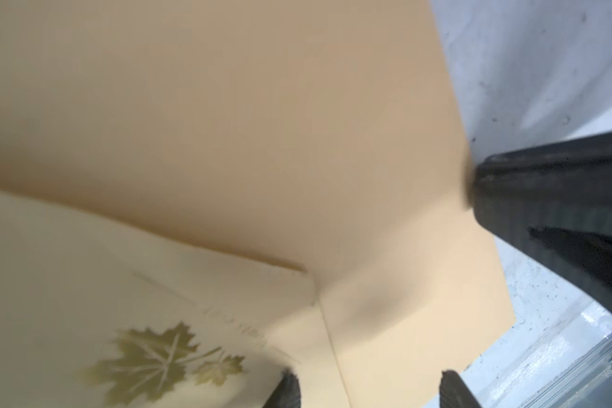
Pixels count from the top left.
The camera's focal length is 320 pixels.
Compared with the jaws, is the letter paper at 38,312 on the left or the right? left
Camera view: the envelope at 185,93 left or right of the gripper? left
